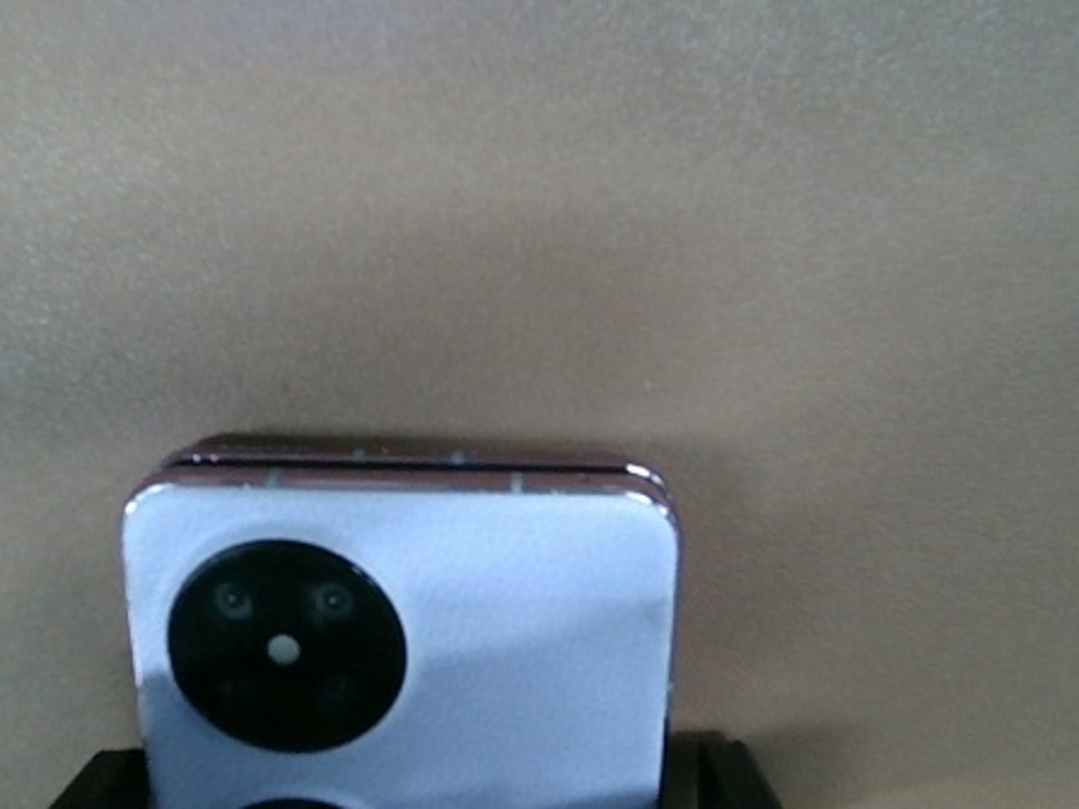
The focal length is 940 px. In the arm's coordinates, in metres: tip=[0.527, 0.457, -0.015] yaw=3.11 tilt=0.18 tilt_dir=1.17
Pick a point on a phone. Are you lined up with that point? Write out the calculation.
Phone: pixel (401, 645)
Going straight down, the gripper lands at: (424, 761)
Error right in the picture ≈ 0.002 m
Error up in the picture ≈ 0.041 m
Picture right, in the arm's axes = (cos(yaw), sin(yaw)) = (cos(3.11), sin(3.11)) = (-1.000, 0.032)
Picture up, in the arm's axes = (-sin(yaw), cos(yaw)) = (-0.032, -1.000)
Move = error right · picture right + error up · picture up = 0.002 · (-1.000, 0.032) + 0.041 · (-0.032, -1.000) = (-0.003, -0.041) m
Target = tip + move = (0.527, 0.457) + (-0.003, -0.041) = (0.524, 0.416) m
Distance to move = √((-0.003)² + (-0.041)²) = 0.041 m
Lined up (within 0.02 m)? 0.041 ≥ 0.02, so no
